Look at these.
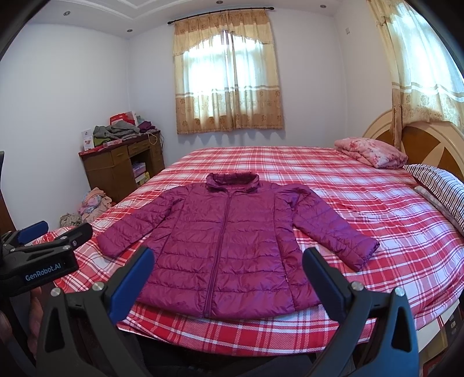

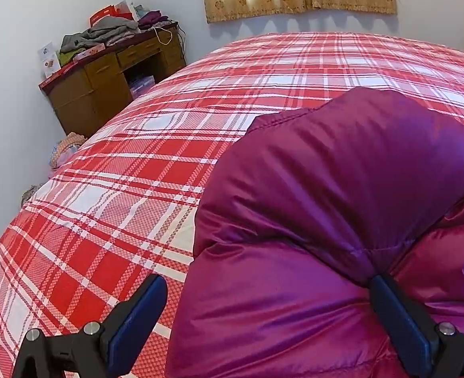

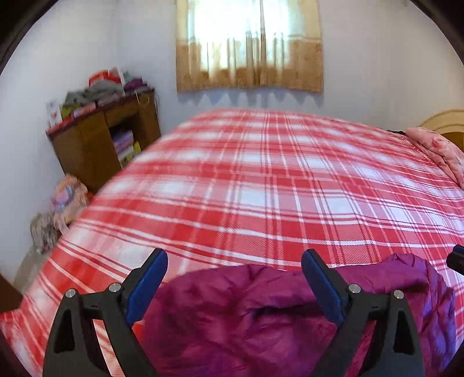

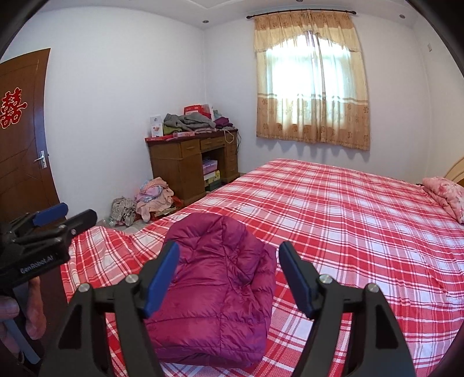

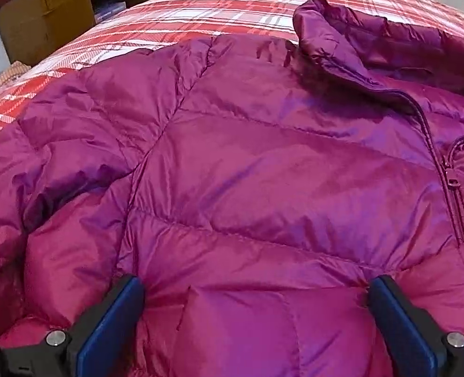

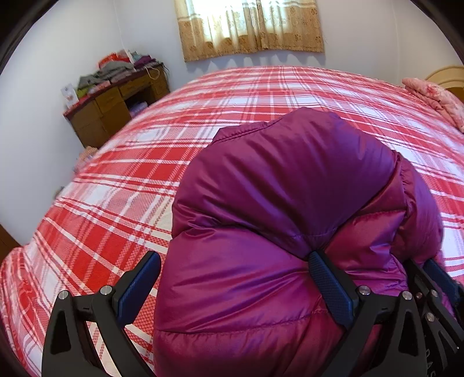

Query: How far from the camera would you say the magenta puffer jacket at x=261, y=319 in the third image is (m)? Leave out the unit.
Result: 0.13
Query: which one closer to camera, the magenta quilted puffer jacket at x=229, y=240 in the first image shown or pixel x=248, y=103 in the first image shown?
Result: magenta quilted puffer jacket at x=229, y=240 in the first image shown
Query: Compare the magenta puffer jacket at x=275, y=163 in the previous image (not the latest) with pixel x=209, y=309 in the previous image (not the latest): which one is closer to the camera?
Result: pixel x=209, y=309 in the previous image (not the latest)
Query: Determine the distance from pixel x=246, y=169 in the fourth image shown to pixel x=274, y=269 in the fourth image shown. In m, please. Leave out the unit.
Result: 2.17
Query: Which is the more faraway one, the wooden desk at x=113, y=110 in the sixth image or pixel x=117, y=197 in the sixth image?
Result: wooden desk at x=113, y=110 in the sixth image
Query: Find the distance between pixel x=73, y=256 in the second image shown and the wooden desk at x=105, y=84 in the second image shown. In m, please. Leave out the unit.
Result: 1.38
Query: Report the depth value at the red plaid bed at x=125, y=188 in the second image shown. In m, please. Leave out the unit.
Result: 0.23
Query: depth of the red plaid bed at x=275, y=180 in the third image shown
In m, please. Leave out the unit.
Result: 0.34
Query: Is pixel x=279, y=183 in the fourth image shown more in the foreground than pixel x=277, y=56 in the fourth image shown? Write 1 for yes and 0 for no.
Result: 1
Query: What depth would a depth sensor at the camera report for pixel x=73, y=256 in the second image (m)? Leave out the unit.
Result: 0.18
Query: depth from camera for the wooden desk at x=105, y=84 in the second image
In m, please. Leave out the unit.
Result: 1.21
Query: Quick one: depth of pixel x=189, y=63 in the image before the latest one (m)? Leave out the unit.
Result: 0.18
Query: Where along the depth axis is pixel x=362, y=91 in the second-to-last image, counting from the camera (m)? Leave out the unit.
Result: 0.15
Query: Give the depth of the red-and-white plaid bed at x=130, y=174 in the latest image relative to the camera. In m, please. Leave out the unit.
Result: 0.23
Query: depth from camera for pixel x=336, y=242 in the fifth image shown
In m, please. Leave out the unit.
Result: 0.11
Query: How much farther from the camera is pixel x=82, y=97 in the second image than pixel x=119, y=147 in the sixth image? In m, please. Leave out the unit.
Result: 0.85
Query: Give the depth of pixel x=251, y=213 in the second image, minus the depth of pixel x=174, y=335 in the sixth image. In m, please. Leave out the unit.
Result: 0.04
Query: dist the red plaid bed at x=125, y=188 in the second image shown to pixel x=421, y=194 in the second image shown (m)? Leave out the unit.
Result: 0.24
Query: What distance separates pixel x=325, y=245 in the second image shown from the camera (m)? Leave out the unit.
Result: 0.10
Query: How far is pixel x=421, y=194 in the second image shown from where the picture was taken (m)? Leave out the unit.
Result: 0.09
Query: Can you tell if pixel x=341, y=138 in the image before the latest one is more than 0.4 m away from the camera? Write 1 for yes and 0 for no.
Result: 0
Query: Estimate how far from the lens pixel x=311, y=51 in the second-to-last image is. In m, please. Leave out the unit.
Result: 0.14
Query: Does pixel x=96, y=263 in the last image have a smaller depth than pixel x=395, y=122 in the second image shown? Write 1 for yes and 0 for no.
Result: 0
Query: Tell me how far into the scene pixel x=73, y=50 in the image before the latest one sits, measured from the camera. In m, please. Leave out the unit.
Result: 0.31
